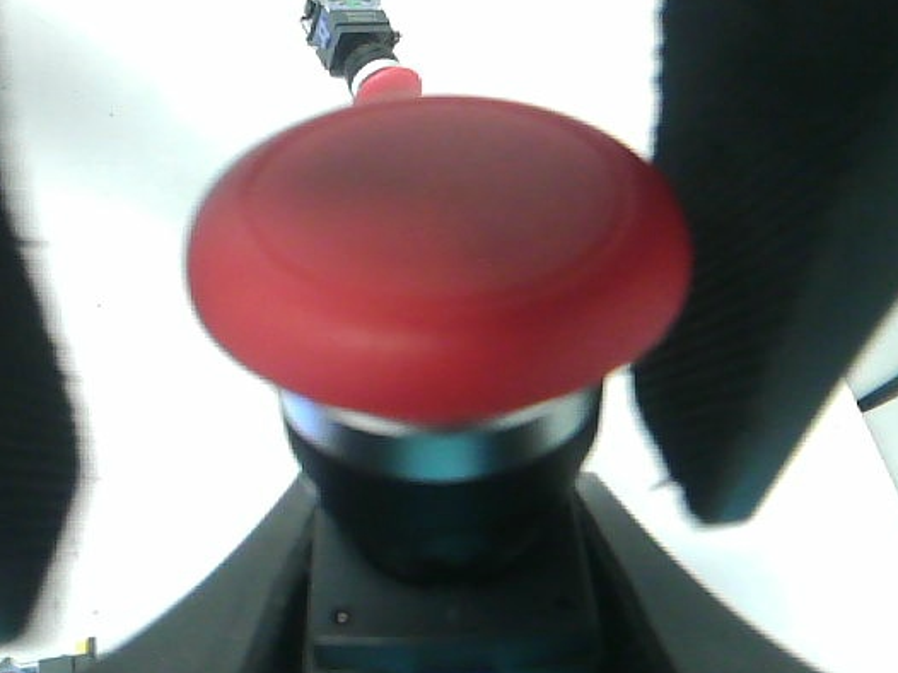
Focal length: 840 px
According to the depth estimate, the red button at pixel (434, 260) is 2.4 inches from the camera.
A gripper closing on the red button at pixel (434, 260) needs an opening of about 1.6 inches.
